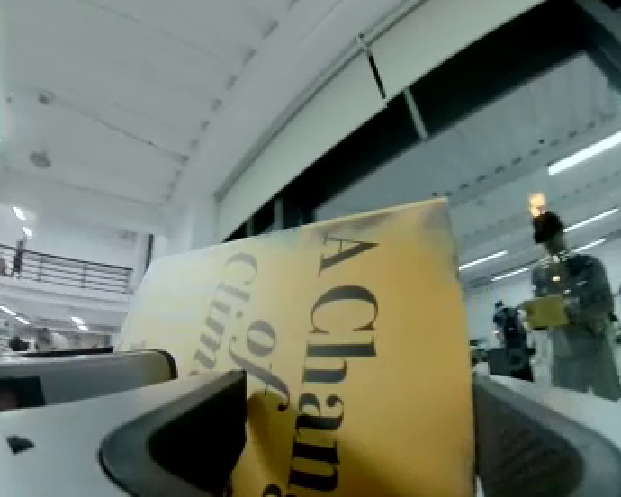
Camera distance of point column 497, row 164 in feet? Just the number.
8
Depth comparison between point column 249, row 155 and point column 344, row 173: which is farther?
point column 249, row 155
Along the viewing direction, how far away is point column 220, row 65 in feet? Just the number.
5
